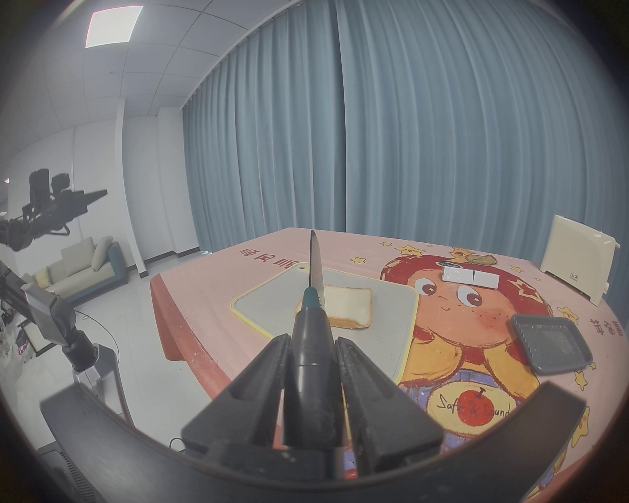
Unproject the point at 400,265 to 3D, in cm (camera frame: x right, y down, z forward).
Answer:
(19.2, 3.1, 35.4)

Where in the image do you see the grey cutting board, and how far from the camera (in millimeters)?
(386, 313), 213 millimeters

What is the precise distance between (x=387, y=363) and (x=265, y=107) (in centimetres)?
181.5

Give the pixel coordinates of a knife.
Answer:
(314,268)

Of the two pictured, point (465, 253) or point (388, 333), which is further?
point (465, 253)

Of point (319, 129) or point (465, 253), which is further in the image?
point (319, 129)

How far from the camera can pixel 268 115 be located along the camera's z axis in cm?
119.1

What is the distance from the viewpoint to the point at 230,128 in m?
1.504

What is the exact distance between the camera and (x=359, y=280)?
1.002 feet

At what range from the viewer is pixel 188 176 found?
8.027ft

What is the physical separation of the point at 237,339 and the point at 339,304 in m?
0.140

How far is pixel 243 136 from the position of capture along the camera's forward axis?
1434mm

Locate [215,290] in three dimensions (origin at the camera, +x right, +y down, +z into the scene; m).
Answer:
(-0.190, 0.075, 0.294)

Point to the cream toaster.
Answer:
(580, 257)

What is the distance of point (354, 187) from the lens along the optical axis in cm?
101.1

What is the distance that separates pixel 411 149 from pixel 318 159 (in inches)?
23.68

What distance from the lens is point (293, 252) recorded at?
46.7cm

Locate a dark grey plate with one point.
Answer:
[552,342]

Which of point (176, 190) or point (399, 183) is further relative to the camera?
point (176, 190)

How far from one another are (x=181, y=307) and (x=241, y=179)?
1.735 meters

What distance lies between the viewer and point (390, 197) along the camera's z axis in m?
0.946
